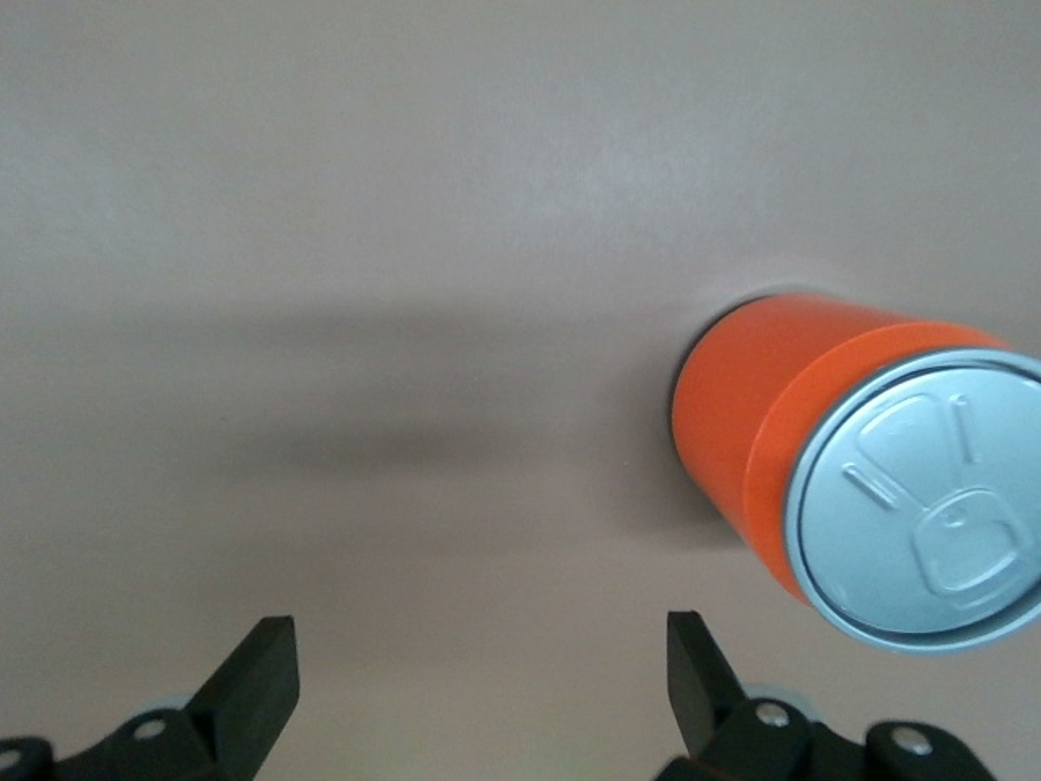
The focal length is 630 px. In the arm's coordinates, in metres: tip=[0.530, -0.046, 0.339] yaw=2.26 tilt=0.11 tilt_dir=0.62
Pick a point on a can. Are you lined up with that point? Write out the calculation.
Can: at (862, 440)
Where the gripper would land: (509, 367)
Error right in the picture: about 0.178 m
Error up in the picture: about 0.001 m
Picture right, in the arm's axes = (cos(yaw), sin(yaw)) = (cos(2.26), sin(2.26)) = (-0.636, 0.772)
Picture up, in the arm's axes = (-sin(yaw), cos(yaw)) = (-0.772, -0.636)
Move = error right * picture right + error up * picture up = 0.178 * (-0.636, 0.772) + 0.001 * (-0.772, -0.636) = (-0.114, 0.137) m
Goal = tip + move = (0.530, -0.046) + (-0.114, 0.137) = (0.416, 0.091) m
Length of the move = sqrt((-0.114)^2 + 0.137^2) = 0.178 m
Lined up (within 0.02 m)? 0.178 >= 0.02, so no
